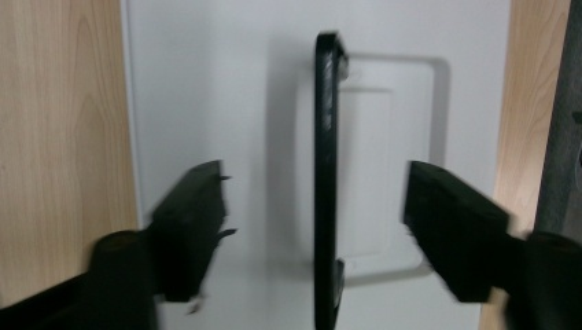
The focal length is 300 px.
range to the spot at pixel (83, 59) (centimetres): 23.3
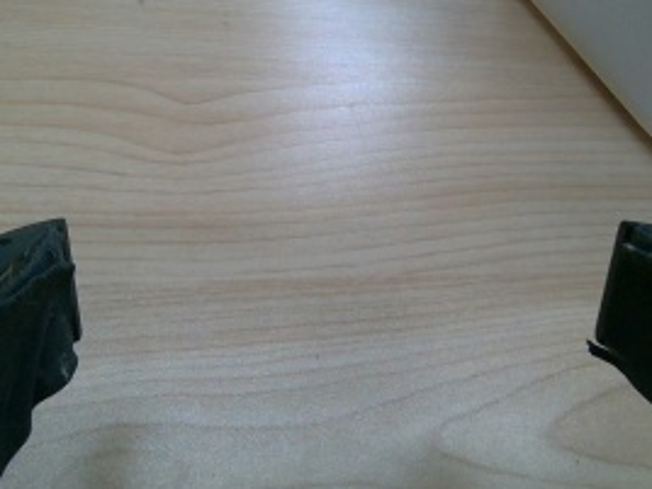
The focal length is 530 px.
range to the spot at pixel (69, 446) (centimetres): 10.4
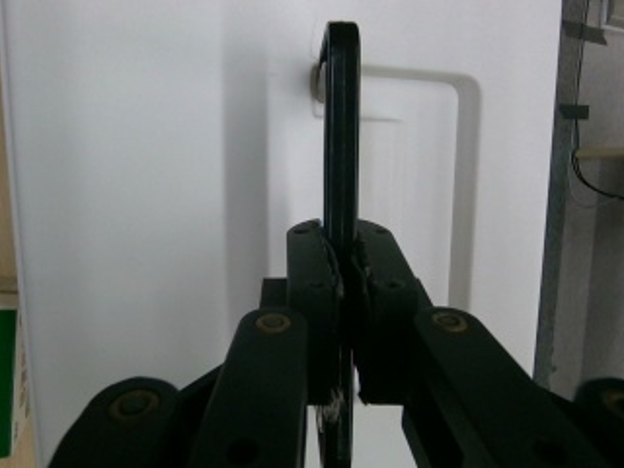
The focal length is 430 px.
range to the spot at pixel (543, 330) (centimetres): 141.8
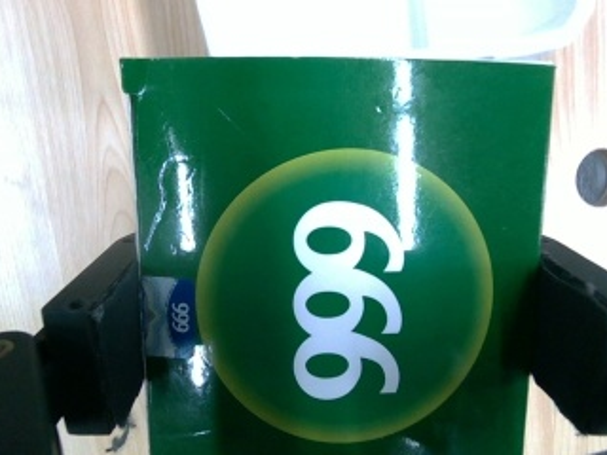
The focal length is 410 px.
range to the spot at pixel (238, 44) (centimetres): 28.5
